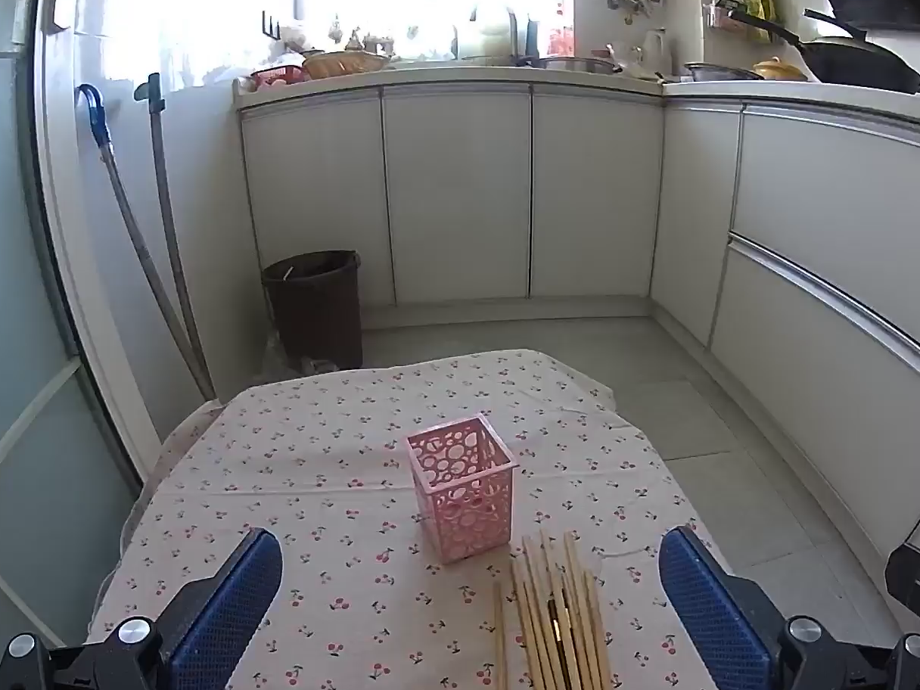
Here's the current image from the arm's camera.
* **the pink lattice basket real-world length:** 0.118 meters.
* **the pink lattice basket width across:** 0.076 meters.
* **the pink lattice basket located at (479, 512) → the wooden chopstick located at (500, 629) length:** 0.098 meters.
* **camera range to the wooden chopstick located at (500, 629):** 0.341 meters.
